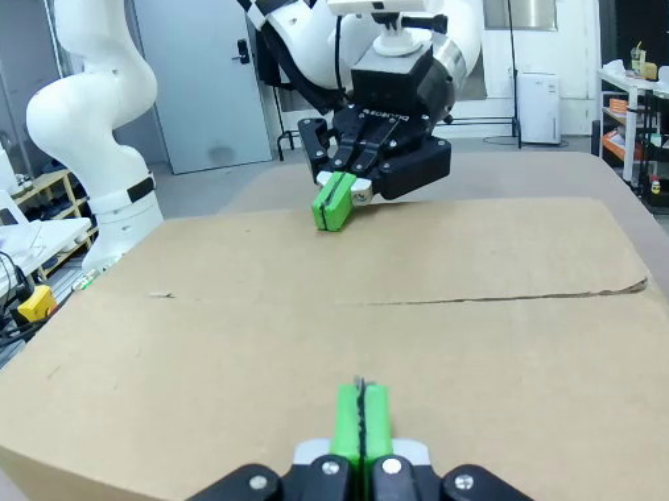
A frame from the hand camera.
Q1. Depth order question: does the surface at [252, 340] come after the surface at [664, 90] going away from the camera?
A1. no

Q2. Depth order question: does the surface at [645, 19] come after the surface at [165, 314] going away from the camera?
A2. yes

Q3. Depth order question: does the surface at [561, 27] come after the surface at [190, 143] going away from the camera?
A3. no

